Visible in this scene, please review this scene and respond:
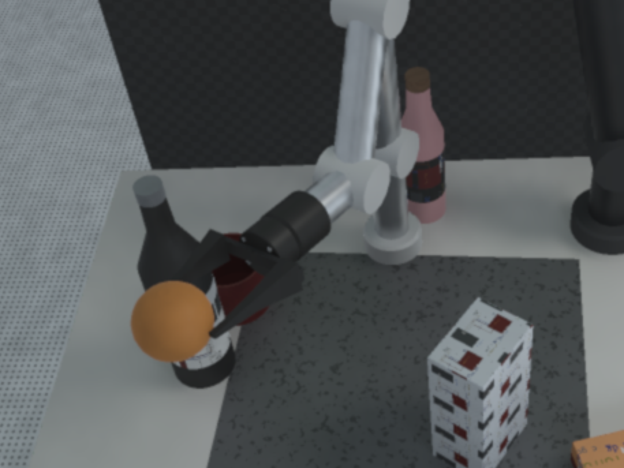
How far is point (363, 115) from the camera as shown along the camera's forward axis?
104.6 centimetres

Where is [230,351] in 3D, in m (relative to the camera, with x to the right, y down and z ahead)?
(-0.097, 0.139, 1.202)

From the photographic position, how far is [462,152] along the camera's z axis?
1601 mm

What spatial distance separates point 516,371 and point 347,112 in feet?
1.050

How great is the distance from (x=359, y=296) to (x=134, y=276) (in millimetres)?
306

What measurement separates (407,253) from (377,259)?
4.2 cm

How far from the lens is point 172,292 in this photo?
898 mm

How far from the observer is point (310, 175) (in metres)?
1.442

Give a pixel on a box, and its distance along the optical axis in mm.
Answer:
(479,389), 949 mm

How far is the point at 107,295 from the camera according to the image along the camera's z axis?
1.328 meters

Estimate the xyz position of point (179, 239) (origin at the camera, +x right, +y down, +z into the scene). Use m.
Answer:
(-0.139, 0.006, 1.061)

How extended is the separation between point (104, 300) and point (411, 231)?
410 mm

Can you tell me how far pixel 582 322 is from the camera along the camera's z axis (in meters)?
1.204

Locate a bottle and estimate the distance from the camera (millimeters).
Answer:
(429, 152), 1256 millimeters

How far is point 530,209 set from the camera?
1.344m

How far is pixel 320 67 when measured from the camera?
1.500m
